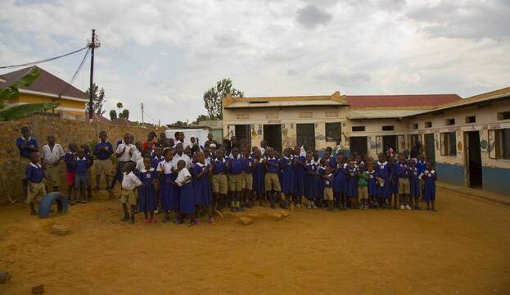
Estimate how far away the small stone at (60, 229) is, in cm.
644.5
